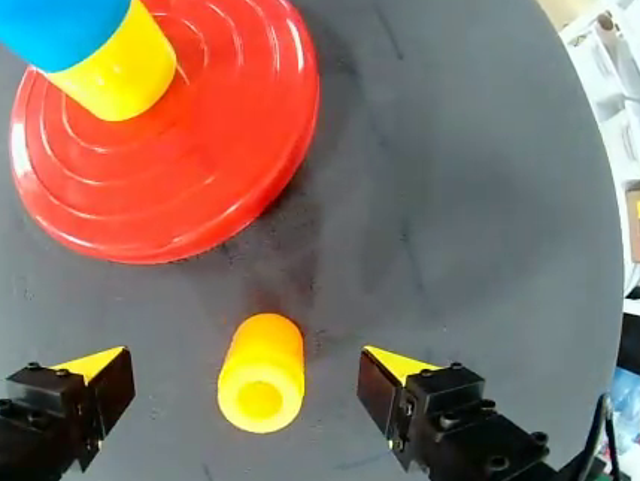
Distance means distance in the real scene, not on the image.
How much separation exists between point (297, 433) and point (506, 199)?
16.2 centimetres

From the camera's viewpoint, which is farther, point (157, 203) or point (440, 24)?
point (440, 24)

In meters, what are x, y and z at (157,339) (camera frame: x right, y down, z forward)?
(-0.076, 0.049, 0.132)

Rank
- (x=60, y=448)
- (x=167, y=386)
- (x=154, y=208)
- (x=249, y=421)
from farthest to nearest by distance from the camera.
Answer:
(x=167, y=386)
(x=154, y=208)
(x=249, y=421)
(x=60, y=448)

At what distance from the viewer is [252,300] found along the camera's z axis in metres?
0.136

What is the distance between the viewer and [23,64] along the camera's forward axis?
121mm

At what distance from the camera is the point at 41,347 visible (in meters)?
0.123

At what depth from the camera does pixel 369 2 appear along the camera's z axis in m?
0.144

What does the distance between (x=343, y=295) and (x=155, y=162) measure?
0.323 feet

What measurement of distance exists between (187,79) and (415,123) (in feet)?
0.354

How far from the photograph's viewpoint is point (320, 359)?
13.9 centimetres

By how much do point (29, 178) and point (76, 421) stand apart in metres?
0.124

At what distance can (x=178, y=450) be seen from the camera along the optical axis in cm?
13.1

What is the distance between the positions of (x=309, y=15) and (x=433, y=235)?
13.1 centimetres

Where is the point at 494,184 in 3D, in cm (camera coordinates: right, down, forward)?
(9.5, -2.9, 14.9)

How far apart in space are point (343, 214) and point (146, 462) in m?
0.176

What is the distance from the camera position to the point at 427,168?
0.145 metres

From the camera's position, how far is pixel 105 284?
129mm

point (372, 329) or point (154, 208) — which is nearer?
point (154, 208)

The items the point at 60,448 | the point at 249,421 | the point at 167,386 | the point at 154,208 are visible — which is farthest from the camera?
the point at 167,386

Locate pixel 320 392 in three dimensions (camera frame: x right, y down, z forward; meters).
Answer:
(0.002, 0.072, 0.139)

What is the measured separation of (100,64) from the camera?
0.074m

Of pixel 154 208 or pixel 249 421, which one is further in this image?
pixel 154 208
